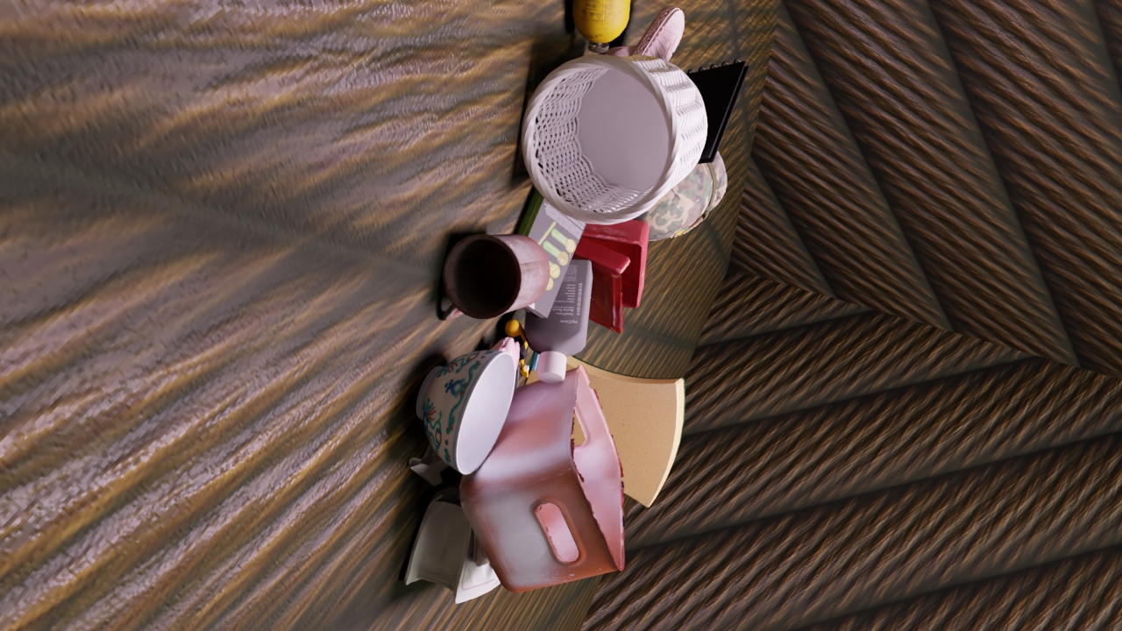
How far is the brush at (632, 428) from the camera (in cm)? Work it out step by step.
Edges: (644, 378), (644, 507)
Actual span parallel to the image plane ≈ 20.2 cm
Span in the image = 507 − 378 = 129 px
Focal length ≈ 800 px
Distance from the camera = focal length × actual span ÷ span in the image = 800 × 20.2 ÷ 129 = 125.3 cm
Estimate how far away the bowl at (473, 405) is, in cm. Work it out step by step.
Edges: (469, 352), (468, 474)
Actual span parallel to the image plane ≈ 13.9 cm
Span in the image = √((469 − 468)² + (474 − 352)²) = 122 px
Distance from the camera = focal length × actual span ÷ span in the image = 800 × 13.9 ÷ 122 = 91.1 cm
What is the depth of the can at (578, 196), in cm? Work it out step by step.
Edges: (581, 154), (575, 239)
Actual span parallel to the image plane ≈ 12.1 cm
Span in the image = √((581 − 575)² + (239 − 154)²) = 85 px
Distance from the camera = focal length × actual span ÷ span in the image = 800 × 12.1 ÷ 85 = 113.9 cm
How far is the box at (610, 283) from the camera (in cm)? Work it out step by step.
Edges: (633, 219), (619, 333)
Actual span parallel to the image plane ≈ 17.6 cm
Span in the image = √((633 − 619)² + (333 − 219)²) = 115 px
Distance from the camera = focal length × actual span ÷ span in the image = 800 × 17.6 ÷ 115 = 122.4 cm
